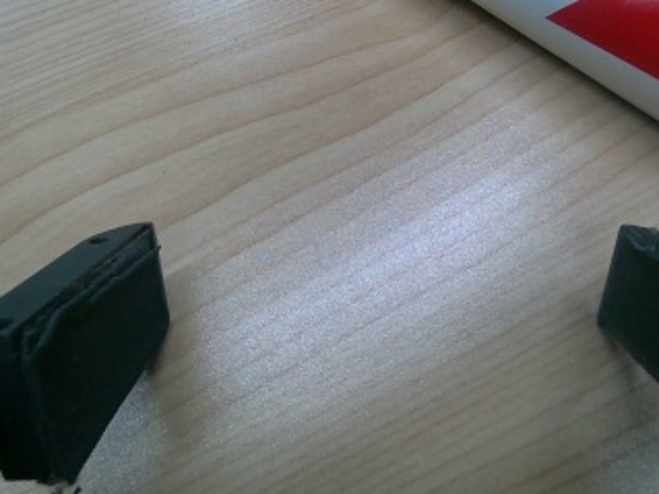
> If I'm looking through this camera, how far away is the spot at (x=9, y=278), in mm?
103 millimeters
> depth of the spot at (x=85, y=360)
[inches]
2.6 inches
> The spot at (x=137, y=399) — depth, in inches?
3.6 inches
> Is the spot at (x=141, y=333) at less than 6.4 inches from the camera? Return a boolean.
true
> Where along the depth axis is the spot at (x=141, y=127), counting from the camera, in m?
0.118 meters
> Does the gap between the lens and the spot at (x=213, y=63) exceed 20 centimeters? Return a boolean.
false
